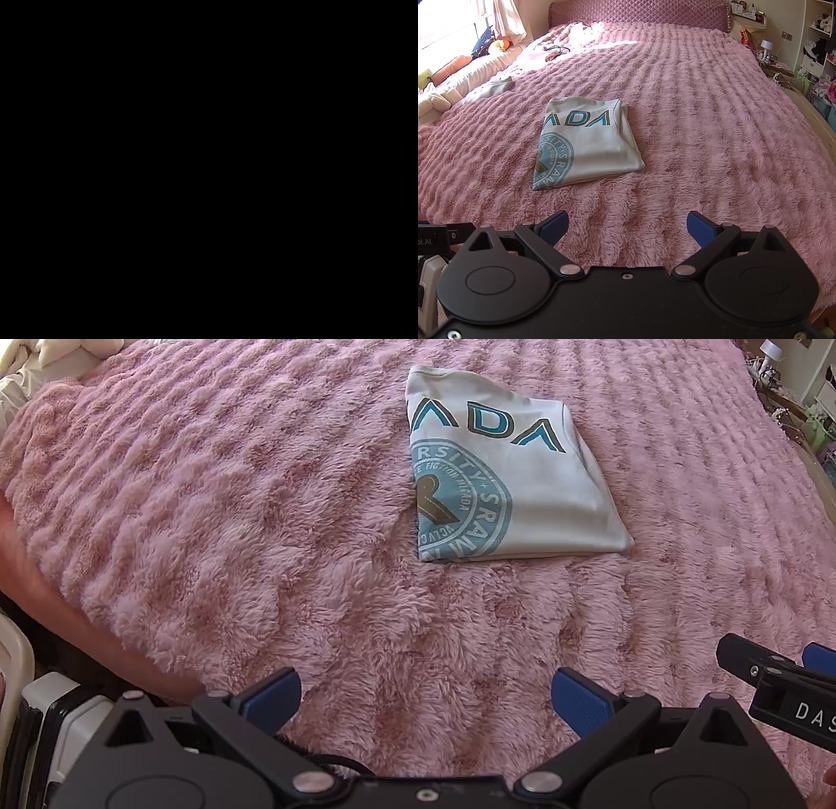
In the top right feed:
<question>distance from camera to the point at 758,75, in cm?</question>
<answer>Approx. 85.8cm.</answer>
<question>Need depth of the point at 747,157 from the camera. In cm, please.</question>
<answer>Approx. 40.6cm.</answer>
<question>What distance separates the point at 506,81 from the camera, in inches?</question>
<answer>Approx. 32.3in.</answer>
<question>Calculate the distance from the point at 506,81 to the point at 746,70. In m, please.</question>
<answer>Approx. 1.375m.</answer>
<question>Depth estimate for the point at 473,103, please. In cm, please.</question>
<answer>Approx. 72.0cm.</answer>
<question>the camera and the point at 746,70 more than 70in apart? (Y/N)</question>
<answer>N.</answer>
